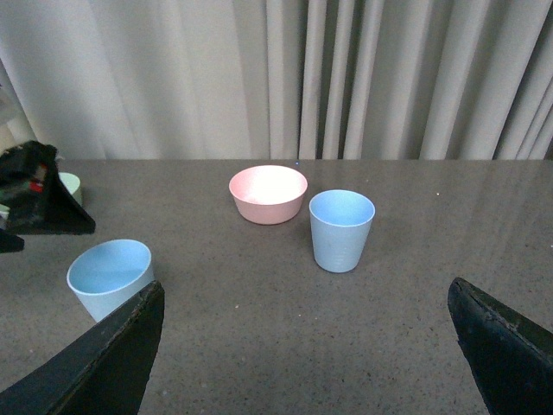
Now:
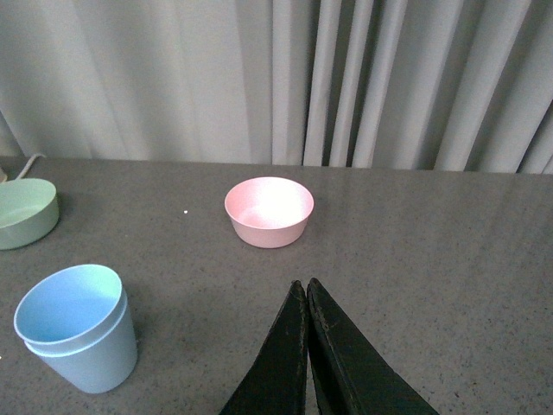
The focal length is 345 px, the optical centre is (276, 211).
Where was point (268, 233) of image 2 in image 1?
[268, 209]
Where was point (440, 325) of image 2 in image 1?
[418, 279]
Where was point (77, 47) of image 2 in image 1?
[96, 57]
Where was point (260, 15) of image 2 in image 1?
[256, 25]
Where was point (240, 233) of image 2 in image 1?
[243, 213]
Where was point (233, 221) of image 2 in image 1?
[237, 202]
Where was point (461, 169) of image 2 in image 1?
[442, 158]
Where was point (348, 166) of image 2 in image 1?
[340, 158]
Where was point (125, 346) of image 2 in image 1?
hidden
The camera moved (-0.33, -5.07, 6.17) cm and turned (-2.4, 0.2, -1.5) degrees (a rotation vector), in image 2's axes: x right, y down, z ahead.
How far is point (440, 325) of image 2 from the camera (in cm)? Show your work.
Match in image 1: (418, 279)
Lens distortion: small
With the camera's turn undone = (418, 279) rotated by (2.4, -0.2, 1.5) degrees = (414, 268)
Parallax in y = 268 - 325 = -57 px
Pixels from centre = 268 - 211 = 57 px
Depth = (focal length * move down - pixels from centre * move ahead) / parallax = (345 * (-5.07) - 57 * 6.17) / (-57) = (-1749.15 - 351.69) / (-57) = -2100.84 / (-57) = 36.9 cm
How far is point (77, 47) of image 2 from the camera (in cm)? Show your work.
Match in image 1: (96, 57)
Lens distortion: small
With the camera's turn undone = (96, 57) rotated by (2.4, -0.2, 1.5) degrees = (95, 34)
Parallax in x = 95 - 77 = 18 px
Pixels from centre = 95 - 276 = -181 px
Depth = (focal length * move right - pixels from centre * move ahead) / parallax = (345 * (-0.33) - (-181) * 6.17) / 18 = (-113.85 - (-1116.77)) / 18 = 1002.92 / 18 = 55.7 cm
